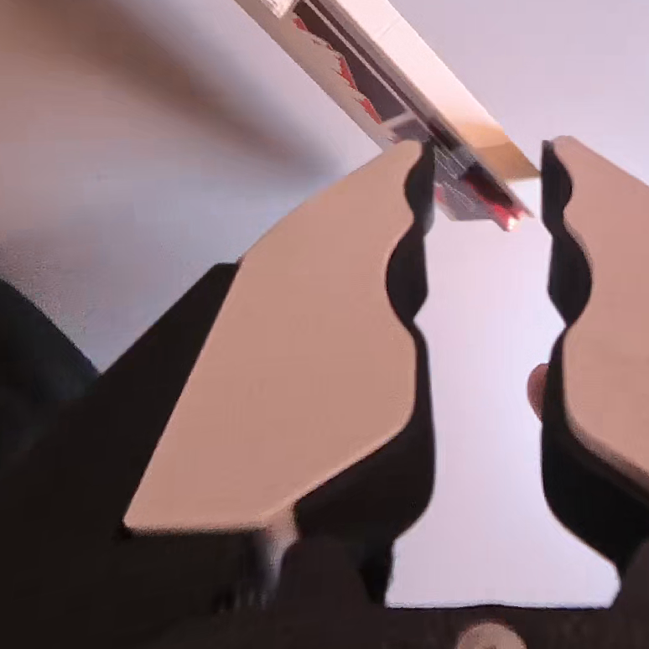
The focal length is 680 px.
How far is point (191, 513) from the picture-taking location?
7.3cm

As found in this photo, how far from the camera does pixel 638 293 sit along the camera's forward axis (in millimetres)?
83

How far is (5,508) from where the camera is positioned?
7.8 centimetres

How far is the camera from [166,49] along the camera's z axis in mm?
175

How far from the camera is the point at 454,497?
0.689 ft

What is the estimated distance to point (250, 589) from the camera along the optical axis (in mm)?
72

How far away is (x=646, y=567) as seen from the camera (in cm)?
5.9
